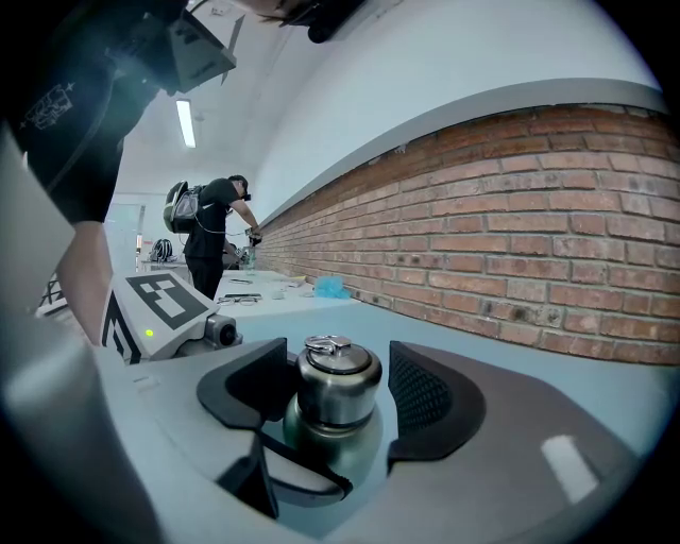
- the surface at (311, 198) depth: 1146 millimetres.
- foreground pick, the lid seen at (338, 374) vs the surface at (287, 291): The lid seen at (338, 374).
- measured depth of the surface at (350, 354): 81 millimetres.
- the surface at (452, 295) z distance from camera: 416 millimetres.
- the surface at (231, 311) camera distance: 457 millimetres.
